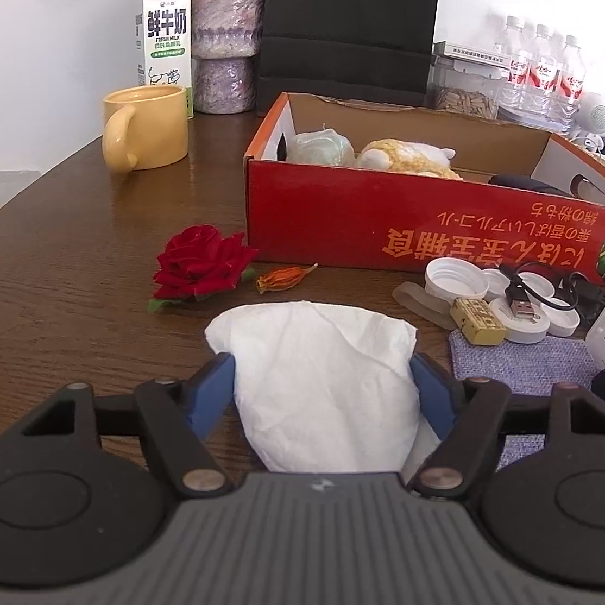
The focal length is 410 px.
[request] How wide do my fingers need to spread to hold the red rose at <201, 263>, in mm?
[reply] 54mm
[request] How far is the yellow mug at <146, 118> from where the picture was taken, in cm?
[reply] 35.8cm
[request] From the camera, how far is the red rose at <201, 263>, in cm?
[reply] 21.0cm
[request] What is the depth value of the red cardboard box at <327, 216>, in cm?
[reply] 24.2cm
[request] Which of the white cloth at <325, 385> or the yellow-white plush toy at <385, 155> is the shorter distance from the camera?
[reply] The white cloth
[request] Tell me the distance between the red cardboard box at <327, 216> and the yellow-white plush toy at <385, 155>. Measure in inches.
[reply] 3.7in
